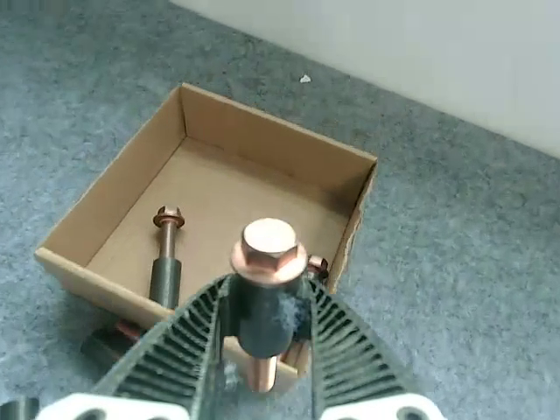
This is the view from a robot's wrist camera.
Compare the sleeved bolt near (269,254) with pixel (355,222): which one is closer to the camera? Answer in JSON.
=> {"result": "sleeved bolt near (269,254)"}
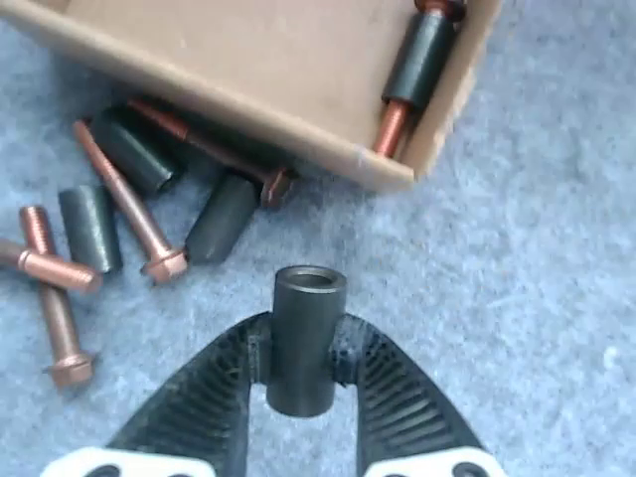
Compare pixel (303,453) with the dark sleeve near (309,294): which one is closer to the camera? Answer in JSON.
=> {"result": "dark sleeve near (309,294)"}
